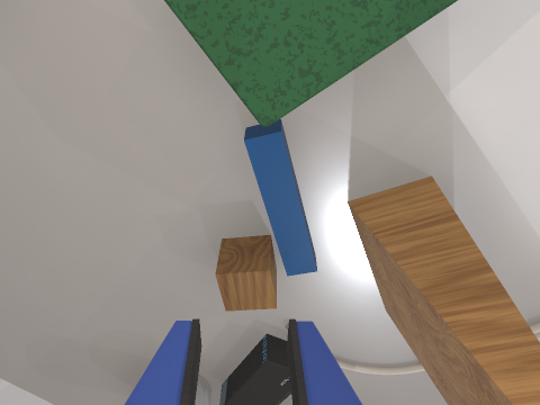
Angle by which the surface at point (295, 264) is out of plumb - 90°
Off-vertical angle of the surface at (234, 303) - 90°
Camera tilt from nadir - 35°
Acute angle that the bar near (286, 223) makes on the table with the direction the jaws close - 73°
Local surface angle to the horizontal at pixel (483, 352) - 90°
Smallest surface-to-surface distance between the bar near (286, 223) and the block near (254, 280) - 0.5 centimeters
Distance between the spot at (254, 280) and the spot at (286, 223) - 3.7 centimeters
